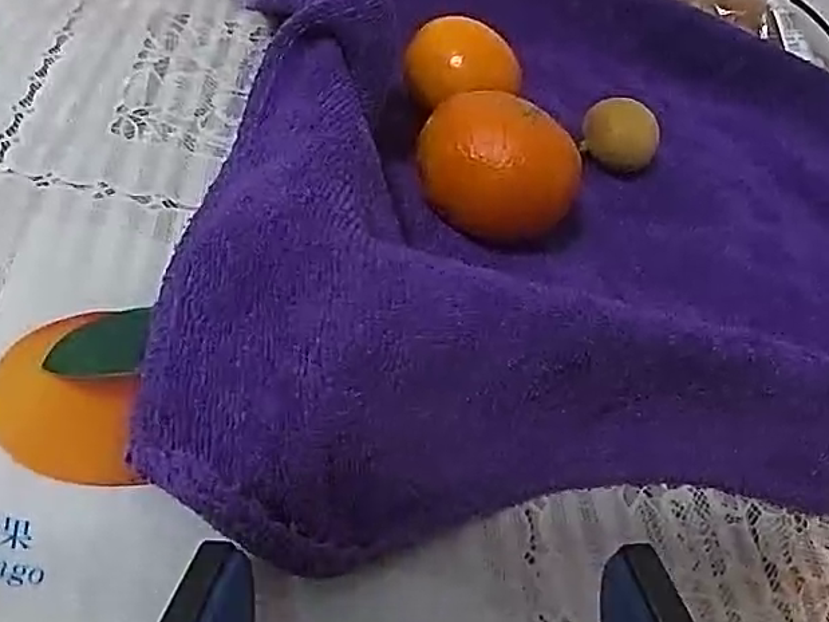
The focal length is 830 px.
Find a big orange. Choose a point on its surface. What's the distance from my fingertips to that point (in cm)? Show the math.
Where the fingertips would meet: at (426, 564), depth ~ 13.1 cm
Big orange: at (496, 161), depth ~ 18.7 cm
Ahead = object depth - fingertip depth = 18.7 - 13.1 = 5.6 cm
Right of the fingertips ~ 1.6 cm
Down from the fingertips ~ -7.8 cm
Straight-line distance = sqrt(ahead**2 + right**2 + down**2) = sqrt(5.6**2 + 1.6**2 + (-7.8)**2) = 9.7 cm
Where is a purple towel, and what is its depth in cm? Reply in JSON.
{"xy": [362, 380], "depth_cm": 13.3}
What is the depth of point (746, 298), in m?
0.235
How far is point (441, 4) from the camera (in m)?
0.279
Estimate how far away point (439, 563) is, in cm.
14.5
